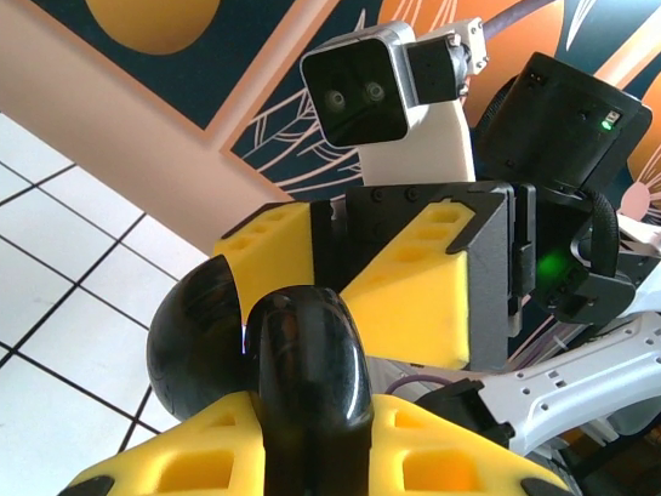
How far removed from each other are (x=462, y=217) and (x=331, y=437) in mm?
97

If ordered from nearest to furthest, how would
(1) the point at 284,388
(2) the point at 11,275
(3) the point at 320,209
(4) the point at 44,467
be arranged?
(1) the point at 284,388 < (3) the point at 320,209 < (4) the point at 44,467 < (2) the point at 11,275

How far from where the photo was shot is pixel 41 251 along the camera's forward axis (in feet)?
1.377

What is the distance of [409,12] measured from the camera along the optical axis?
58.7 cm

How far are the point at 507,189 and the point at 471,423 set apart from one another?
0.296 metres

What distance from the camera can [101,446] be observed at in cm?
32.0

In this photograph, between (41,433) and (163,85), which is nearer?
(41,433)

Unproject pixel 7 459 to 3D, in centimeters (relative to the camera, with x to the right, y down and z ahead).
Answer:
(-19.1, 12.5, 27.3)

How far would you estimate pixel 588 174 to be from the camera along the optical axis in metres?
0.238

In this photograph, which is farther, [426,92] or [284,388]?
[426,92]

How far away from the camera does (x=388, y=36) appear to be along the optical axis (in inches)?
6.74

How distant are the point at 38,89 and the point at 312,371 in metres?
0.689

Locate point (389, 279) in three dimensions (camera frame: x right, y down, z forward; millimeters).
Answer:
(16, 8, 129)

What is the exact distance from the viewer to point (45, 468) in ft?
0.931

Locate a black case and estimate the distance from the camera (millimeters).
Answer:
(300,404), 71 millimeters

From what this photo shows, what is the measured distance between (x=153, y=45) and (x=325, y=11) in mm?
220

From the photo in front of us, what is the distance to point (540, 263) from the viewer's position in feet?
0.913

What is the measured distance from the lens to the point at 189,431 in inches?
2.90
